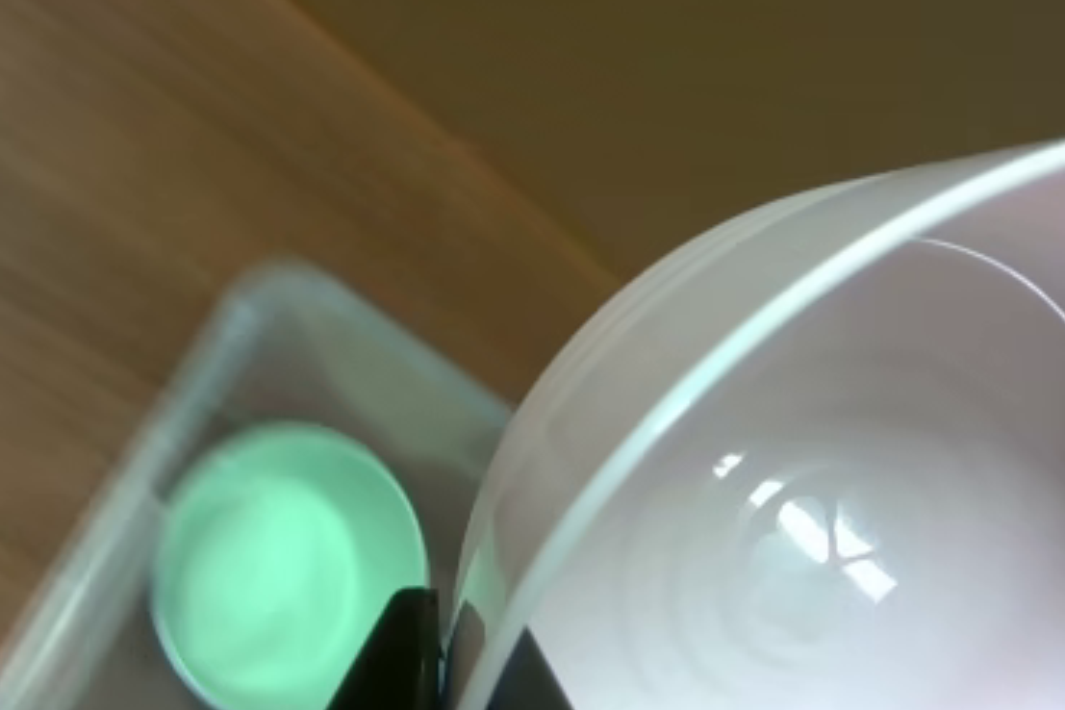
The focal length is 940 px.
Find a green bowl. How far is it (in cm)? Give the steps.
Position in the image: (290, 549)
Endpoints: (185, 682), (368, 452)
Apparent span = sqrt((368 - 185)**2 + (682 - 452)**2) = 294 px
Physical span ~ 12.1 cm
Depth = focal length * physical span / apparent span = 940 * 12.1 / 294 = 38.7 cm
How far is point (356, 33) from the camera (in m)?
0.551
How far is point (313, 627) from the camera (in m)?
0.417
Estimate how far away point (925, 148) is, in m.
0.462
